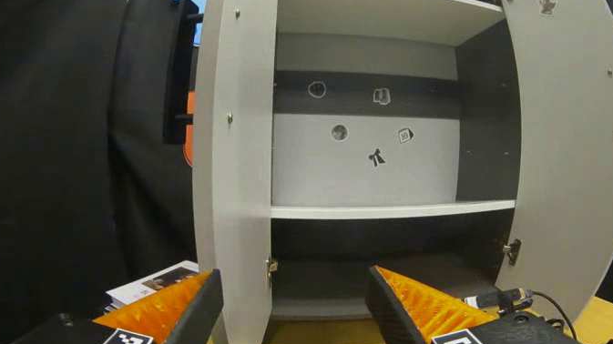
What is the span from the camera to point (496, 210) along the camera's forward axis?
49.9cm

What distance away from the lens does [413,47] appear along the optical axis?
64.5 centimetres

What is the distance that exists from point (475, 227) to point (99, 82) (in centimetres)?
113.7

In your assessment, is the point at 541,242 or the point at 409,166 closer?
the point at 541,242

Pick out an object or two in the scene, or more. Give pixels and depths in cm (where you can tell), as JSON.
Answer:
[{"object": "grey cabinet", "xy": [393, 210], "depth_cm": 40.9}, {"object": "black cable", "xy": [512, 297]}]

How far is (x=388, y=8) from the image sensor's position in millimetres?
483

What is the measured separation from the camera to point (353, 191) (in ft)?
2.29

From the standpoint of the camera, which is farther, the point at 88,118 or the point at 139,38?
the point at 139,38

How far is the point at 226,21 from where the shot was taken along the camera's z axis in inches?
7.00

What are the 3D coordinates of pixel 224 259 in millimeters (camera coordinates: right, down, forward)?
(-61, 77, 206)

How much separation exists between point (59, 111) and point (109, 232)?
1.496ft

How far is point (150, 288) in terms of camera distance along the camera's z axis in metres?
0.51

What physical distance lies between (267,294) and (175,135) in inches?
12.19

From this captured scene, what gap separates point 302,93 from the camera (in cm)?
67.3

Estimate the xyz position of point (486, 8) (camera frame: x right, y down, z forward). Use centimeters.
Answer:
(35.7, -35.0, 39.9)

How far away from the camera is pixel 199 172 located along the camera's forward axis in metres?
0.18

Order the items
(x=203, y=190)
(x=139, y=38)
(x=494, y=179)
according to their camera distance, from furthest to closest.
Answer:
1. (x=139, y=38)
2. (x=494, y=179)
3. (x=203, y=190)

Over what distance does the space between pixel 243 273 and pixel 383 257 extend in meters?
0.49
